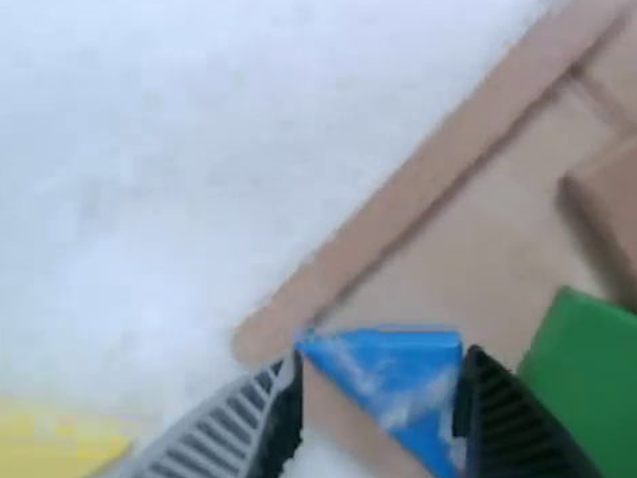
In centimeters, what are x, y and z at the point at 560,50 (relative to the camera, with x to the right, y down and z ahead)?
(4.7, -3.7, 12.0)

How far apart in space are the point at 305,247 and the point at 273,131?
26 millimetres

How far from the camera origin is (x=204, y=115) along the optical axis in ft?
0.431

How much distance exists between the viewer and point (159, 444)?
9.9cm

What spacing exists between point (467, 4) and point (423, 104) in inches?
0.82

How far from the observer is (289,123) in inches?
5.12

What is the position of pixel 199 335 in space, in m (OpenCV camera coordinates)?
(-0.027, 0.022, 0.138)

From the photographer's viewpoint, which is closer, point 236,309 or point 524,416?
point 524,416

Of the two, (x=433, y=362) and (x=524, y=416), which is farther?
(x=433, y=362)

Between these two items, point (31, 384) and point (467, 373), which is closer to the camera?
point (467, 373)

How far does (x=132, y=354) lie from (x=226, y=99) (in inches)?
2.40

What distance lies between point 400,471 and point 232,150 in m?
0.079

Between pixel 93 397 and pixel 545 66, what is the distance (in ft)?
0.398

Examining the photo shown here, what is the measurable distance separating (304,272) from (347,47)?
47mm

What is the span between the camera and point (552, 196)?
0.409 feet

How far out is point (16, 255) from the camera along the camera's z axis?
13.9cm

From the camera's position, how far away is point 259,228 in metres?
0.133

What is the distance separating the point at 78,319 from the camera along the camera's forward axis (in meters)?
0.140

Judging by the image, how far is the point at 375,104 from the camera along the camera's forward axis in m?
0.128

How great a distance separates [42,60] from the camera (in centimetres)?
13.3

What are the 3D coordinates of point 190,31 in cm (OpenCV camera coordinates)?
(-2.6, -4.3, 13.0)
